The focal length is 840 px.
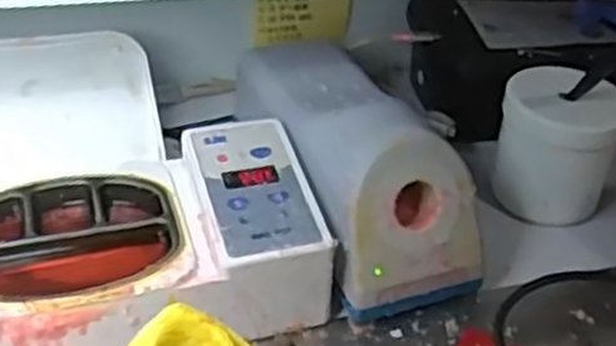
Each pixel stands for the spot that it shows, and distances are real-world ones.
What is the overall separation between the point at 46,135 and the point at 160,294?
0.157 meters

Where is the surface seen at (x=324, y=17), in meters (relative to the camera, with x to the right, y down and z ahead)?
(0.013, -0.121, 0.654)

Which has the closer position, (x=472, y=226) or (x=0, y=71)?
(x=472, y=226)

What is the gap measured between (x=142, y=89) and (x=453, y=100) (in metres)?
0.221

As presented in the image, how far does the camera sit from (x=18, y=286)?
0.437 meters

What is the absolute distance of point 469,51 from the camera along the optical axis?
0.613 m

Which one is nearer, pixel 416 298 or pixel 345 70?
pixel 416 298

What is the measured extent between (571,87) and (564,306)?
0.139 m

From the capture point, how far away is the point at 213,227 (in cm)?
44.4

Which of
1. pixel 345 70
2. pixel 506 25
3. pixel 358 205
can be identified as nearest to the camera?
pixel 358 205

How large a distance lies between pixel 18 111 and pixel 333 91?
0.629ft

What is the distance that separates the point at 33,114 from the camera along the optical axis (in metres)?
0.524

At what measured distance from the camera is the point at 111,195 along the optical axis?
479 millimetres

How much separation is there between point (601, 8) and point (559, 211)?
184 mm

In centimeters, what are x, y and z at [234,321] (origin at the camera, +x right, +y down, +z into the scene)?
(-3.7, 7.6, 43.9)

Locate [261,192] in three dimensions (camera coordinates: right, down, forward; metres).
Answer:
(-0.025, 0.011, 0.463)

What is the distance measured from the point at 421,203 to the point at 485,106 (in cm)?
15.2

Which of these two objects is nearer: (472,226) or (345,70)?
(472,226)

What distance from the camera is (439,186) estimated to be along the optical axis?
0.462 metres

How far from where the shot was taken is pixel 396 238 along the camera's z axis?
45.4 cm

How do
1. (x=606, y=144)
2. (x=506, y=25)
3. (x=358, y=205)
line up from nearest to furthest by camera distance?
(x=358, y=205), (x=606, y=144), (x=506, y=25)

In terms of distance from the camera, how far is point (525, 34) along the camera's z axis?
2.029 feet

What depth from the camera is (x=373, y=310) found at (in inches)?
18.14
